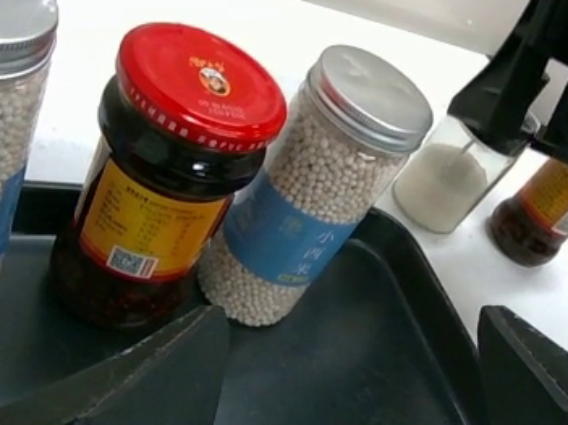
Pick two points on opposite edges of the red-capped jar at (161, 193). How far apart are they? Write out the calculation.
True size ≈ 14.0 cm
Edges: (114, 326), (218, 39)
Size in pixels = √((218 - 114)² + (326 - 39)²) = 305 px
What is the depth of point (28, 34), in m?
0.179
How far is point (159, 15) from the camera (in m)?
0.502
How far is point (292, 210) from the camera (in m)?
0.289
